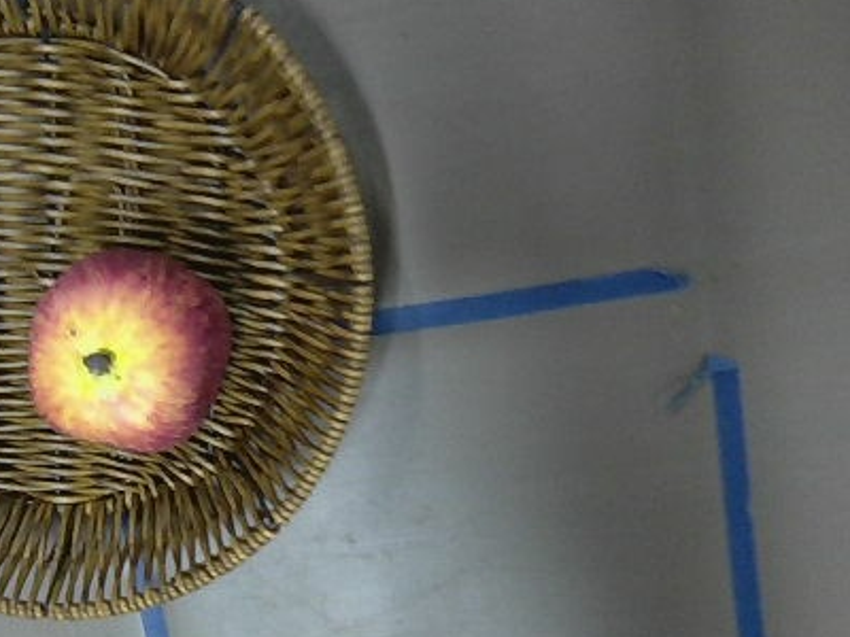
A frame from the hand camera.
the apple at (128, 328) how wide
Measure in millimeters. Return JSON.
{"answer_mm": 64}
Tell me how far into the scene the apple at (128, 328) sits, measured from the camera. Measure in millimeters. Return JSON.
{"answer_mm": 312}
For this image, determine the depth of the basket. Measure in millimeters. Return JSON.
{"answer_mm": 364}
